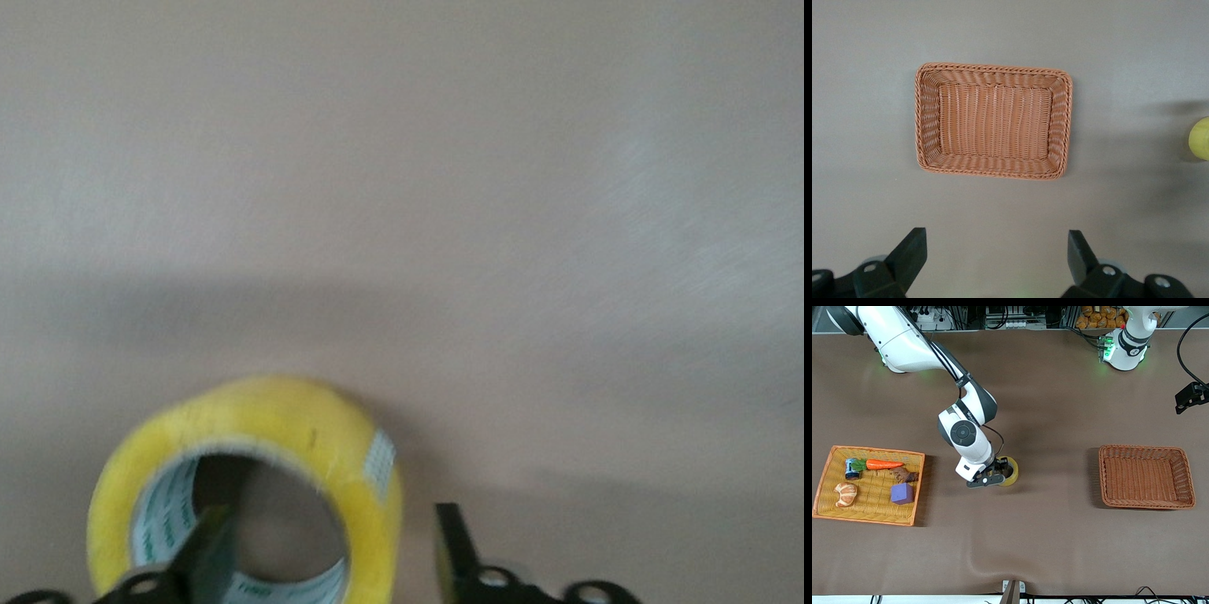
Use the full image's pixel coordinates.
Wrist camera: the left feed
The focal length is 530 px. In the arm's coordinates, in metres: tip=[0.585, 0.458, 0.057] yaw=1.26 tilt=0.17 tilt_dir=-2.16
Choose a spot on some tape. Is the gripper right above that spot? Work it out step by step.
Tape: at (270, 411)
Where the gripper would land: (337, 518)
Offset right in the picture ≈ -0.020 m
Offset up in the picture ≈ 0.034 m
Picture right, in the arm's axes = (cos(yaw), sin(yaw)) = (cos(1.26), sin(1.26)) = (0.306, 0.952)
Picture up, in the arm's axes = (-sin(yaw), cos(yaw)) = (-0.952, 0.306)
Move = offset right · picture right + offset up · picture up = -0.020 · (0.306, 0.952) + 0.034 · (-0.952, 0.306) = (-0.038, -0.009) m
Goal = tip + move = (0.585, 0.458) + (-0.038, -0.009) = (0.547, 0.449) m
Distance to move = √((-0.038)² + (-0.009)²) = 0.039 m
Lined up (within 0.02 m)? 0.039 ≥ 0.02, so no
